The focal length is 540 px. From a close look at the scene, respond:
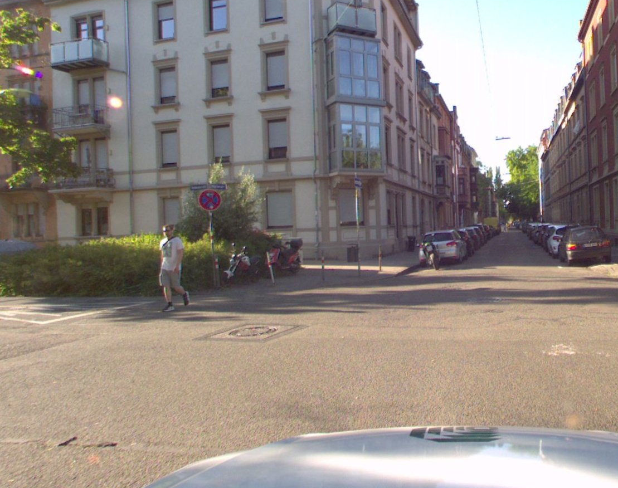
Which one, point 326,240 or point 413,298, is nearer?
point 413,298

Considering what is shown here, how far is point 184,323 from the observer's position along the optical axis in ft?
35.5

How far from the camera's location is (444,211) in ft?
165

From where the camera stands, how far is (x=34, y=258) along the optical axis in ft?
62.1

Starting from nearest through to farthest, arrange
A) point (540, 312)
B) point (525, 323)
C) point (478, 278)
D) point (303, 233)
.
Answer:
point (525, 323) → point (540, 312) → point (478, 278) → point (303, 233)

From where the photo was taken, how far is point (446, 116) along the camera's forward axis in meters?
54.3

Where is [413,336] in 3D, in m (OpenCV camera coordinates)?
(1.48, 1.27, 7.43)

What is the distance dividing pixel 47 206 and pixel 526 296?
3018 centimetres

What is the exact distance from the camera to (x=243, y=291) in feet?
53.9

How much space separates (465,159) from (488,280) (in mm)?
63178

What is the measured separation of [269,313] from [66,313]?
5433 millimetres

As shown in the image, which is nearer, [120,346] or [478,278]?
[120,346]

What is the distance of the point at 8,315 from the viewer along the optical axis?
46.5 feet

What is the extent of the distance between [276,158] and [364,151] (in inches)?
235

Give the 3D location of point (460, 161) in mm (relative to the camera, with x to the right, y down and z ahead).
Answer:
(19243, -10322, 65802)

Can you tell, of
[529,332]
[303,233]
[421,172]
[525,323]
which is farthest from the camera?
[421,172]

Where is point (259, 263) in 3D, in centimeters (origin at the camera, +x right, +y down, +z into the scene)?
(-126, 56, 1729)

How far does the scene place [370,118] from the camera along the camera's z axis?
86.6 feet

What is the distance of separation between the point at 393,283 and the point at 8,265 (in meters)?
12.0

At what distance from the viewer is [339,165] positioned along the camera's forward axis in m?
24.7

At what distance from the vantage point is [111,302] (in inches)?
618

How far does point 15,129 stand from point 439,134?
32.2 metres

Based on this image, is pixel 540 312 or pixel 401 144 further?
pixel 401 144
